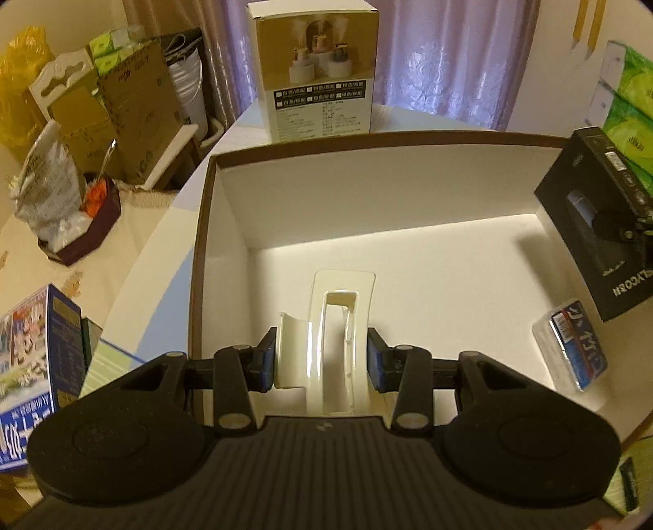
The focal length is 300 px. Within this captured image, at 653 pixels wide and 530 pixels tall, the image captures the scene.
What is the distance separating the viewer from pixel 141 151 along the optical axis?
823 millimetres

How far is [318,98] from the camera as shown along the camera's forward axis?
318mm

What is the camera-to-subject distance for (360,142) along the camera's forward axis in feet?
0.67

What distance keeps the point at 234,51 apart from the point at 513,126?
1.26 meters

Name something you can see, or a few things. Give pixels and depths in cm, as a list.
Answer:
- storage box (286, 191): 23.0 cm

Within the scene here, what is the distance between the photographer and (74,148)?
2.254 feet

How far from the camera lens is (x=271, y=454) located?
5.0 cm

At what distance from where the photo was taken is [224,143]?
390 millimetres

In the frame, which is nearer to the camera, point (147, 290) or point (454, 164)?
point (454, 164)

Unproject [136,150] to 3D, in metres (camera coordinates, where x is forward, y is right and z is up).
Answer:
(0.802, -0.604, 0.354)

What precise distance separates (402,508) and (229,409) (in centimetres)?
4.6

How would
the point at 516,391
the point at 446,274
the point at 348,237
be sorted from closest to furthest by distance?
the point at 516,391, the point at 446,274, the point at 348,237

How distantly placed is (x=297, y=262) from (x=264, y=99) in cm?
19.0

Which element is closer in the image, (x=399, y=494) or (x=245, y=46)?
(x=399, y=494)

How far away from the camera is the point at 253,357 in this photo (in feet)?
0.35

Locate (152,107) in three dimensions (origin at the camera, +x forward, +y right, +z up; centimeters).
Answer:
(83.5, -59.5, 53.2)

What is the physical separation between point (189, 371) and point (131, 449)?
4.7 centimetres

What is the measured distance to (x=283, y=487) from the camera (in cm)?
4.2
